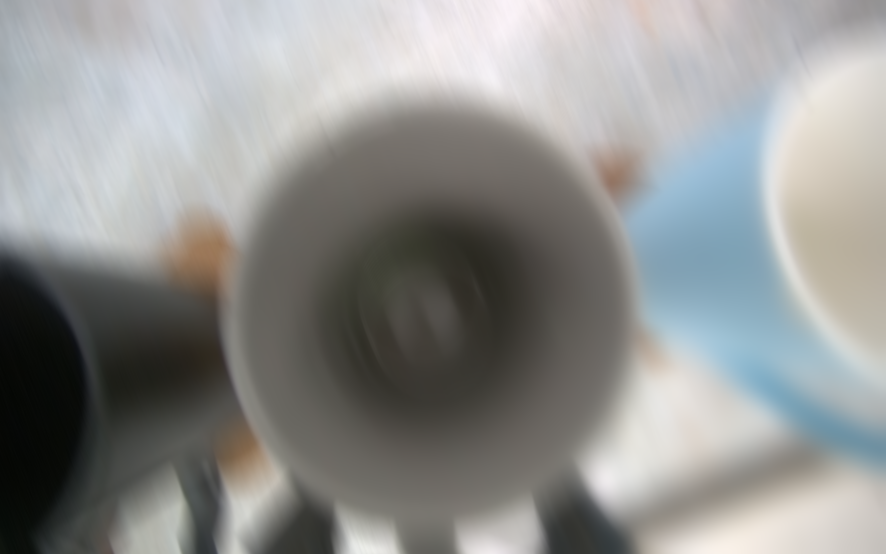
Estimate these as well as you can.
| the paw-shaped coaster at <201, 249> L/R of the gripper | left |
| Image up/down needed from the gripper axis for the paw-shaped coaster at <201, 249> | up |
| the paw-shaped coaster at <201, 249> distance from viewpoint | 16.8 centimeters |
